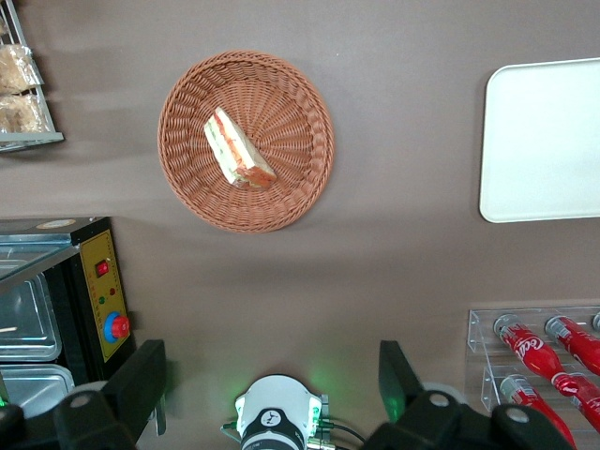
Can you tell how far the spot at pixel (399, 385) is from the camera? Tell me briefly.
Close to 11.5 cm.
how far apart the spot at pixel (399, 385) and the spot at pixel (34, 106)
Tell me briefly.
Roughly 74.2 cm in a straight line.
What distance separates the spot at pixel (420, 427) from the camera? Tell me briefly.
Looks like 9.2 cm.
